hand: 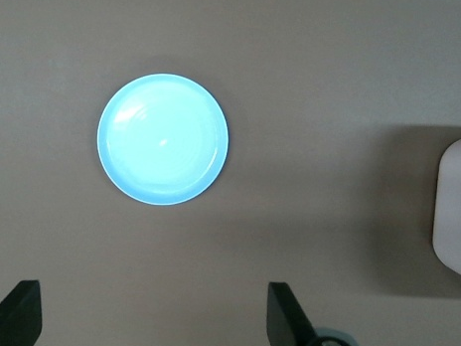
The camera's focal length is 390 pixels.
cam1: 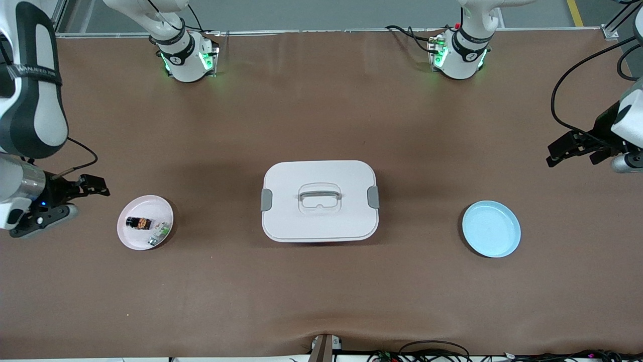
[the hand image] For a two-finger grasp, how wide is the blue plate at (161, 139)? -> 18.7 centimeters
